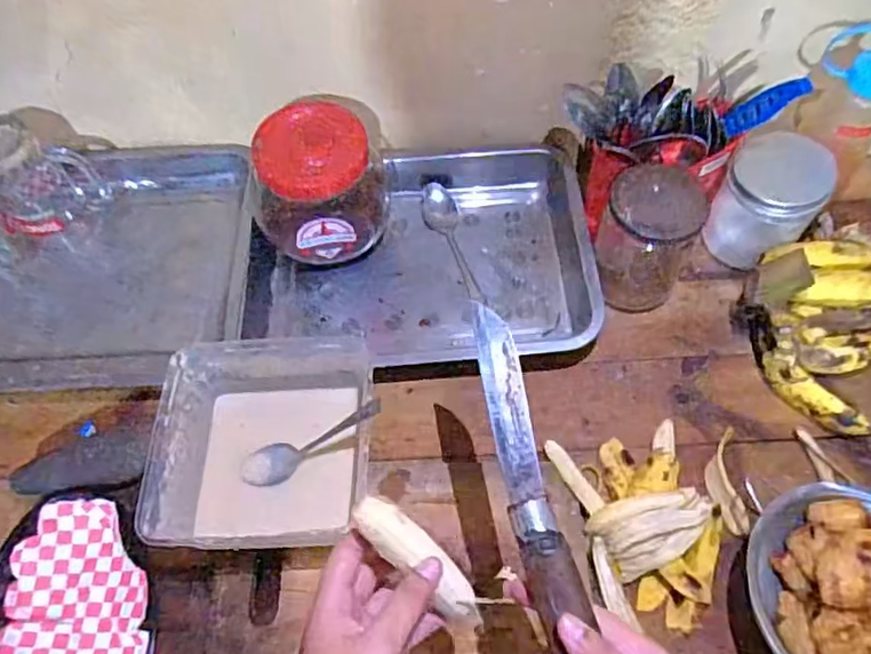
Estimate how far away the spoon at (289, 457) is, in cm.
56.8
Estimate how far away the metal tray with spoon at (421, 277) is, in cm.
68.9
